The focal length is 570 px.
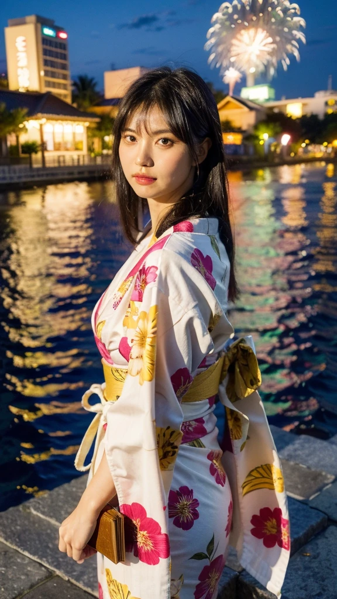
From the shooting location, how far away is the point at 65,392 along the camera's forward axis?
232 inches

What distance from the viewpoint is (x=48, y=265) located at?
11859 millimetres

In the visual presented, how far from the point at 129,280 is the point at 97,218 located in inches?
717

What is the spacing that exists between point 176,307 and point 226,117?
232 feet

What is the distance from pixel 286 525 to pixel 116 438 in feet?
2.26

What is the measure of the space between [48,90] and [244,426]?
7380cm

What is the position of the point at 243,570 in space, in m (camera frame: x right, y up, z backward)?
(0.27, -0.98, -2.05)

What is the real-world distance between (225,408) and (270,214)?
1938cm

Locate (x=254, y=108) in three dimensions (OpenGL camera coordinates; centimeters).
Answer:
(1016, 2248, -6700)

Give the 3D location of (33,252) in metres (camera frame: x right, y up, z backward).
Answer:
(-3.14, 1.10, -13.27)

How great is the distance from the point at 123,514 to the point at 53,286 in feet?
29.7

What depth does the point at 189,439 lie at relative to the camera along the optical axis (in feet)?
4.71

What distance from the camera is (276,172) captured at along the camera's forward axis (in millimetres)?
47562

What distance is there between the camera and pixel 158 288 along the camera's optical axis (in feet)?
4.01

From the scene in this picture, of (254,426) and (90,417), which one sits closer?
(254,426)

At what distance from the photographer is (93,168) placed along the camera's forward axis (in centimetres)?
3909

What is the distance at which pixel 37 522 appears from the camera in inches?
95.3

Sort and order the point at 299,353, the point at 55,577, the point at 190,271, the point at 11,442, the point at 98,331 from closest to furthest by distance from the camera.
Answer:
the point at 190,271, the point at 98,331, the point at 55,577, the point at 11,442, the point at 299,353

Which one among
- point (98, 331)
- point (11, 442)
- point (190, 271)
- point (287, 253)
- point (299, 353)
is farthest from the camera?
point (287, 253)

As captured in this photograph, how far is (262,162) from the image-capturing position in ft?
193

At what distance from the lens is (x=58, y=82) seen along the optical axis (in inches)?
2813

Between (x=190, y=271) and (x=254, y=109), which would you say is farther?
(x=254, y=109)

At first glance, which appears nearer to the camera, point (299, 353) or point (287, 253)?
point (299, 353)
